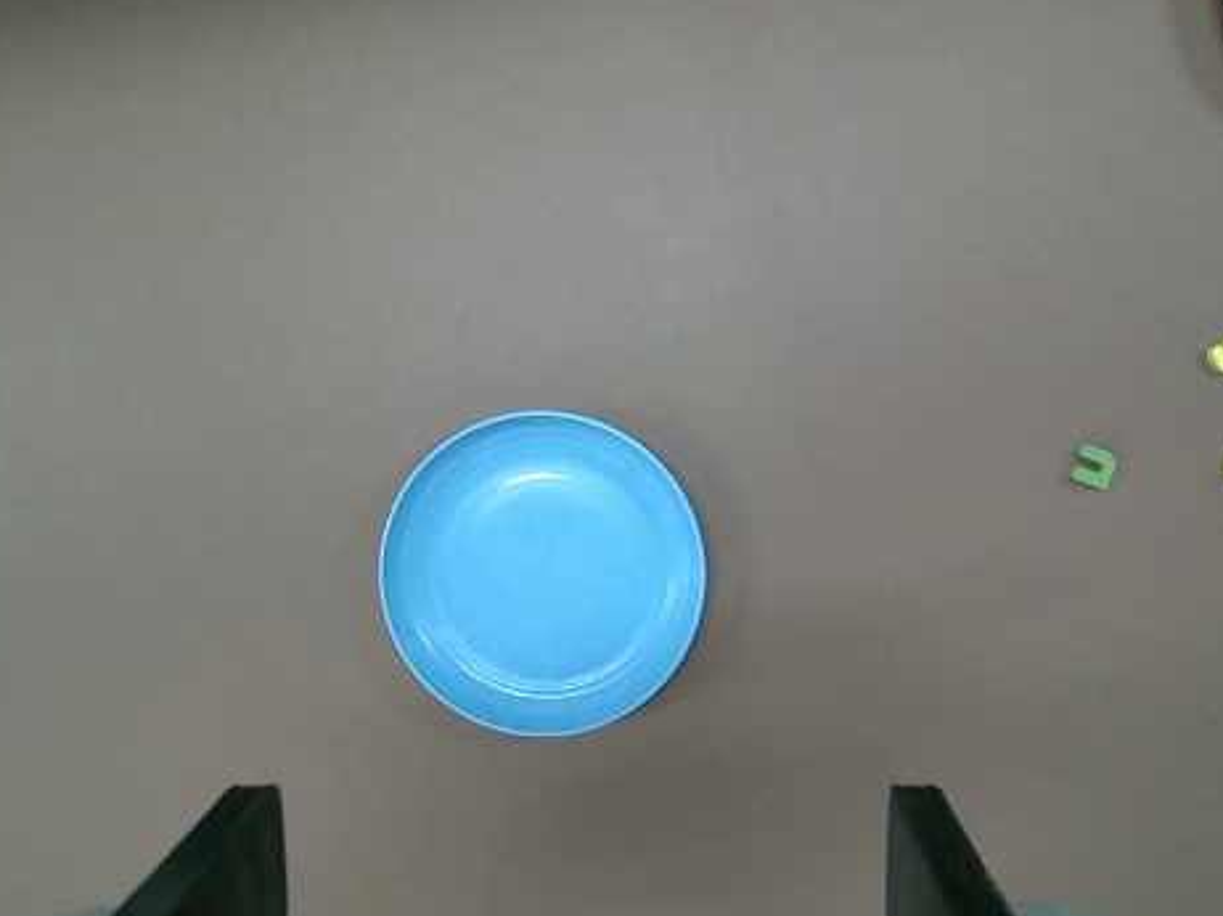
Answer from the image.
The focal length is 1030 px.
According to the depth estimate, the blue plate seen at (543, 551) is sixty-three centimetres from the camera.
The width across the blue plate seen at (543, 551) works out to twenty centimetres.
